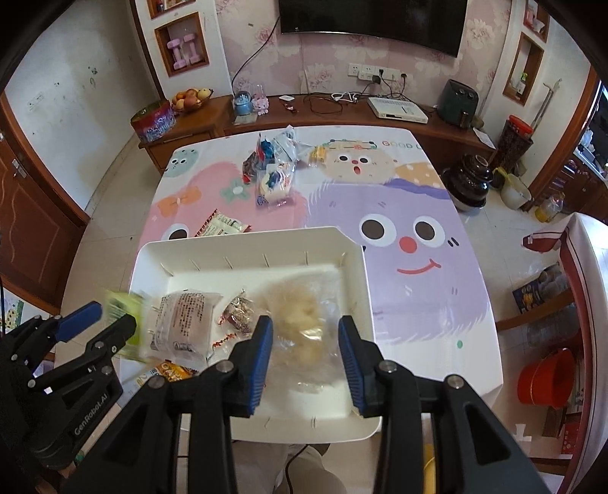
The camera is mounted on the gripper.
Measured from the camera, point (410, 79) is 105.9 centimetres away.
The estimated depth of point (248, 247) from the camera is 31.3 centimetres.
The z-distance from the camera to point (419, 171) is 44.9 centimetres.
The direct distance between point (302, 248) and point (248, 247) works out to 7.4 centimetres.
